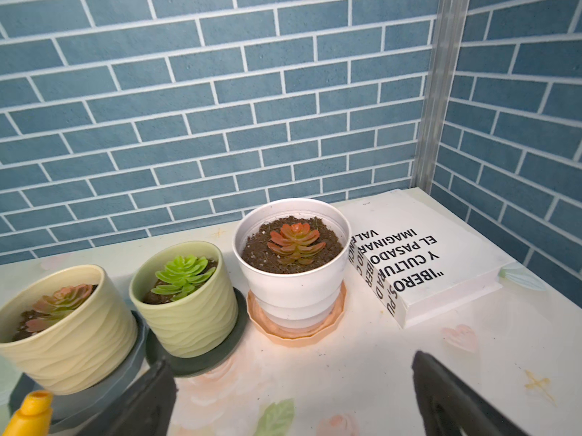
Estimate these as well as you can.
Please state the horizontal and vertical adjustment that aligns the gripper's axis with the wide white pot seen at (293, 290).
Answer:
0.4 cm to the right; 7.1 cm down
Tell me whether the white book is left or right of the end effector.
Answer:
right
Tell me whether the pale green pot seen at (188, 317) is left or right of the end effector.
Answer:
left
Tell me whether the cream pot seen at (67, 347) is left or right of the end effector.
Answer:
left
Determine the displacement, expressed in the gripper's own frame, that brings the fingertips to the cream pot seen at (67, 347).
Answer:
22.5 cm to the left; 12.6 cm down; 10.7 cm forward
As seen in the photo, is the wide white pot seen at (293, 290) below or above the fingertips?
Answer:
above
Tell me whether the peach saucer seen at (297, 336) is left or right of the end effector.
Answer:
right
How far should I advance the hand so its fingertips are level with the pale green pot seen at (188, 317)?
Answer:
13.1 cm
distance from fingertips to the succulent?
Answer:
19.4 cm
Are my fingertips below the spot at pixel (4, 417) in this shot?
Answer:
no
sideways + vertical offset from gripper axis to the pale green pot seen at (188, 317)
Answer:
10.7 cm to the left; 11.1 cm down
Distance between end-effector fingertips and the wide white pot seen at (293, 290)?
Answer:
14.3 cm
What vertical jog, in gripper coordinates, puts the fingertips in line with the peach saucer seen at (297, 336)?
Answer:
16.2 cm down
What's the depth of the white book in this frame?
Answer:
33.3 cm
